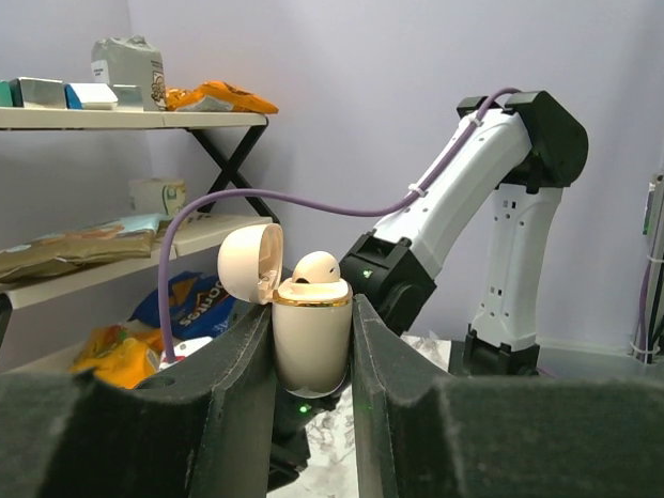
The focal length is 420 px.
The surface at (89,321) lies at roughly 85.5 cm from the camera.
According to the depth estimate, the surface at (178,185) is 79.2 cm from the camera.
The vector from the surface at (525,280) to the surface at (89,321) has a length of 82.2 cm.
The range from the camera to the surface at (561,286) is 77.6 cm.
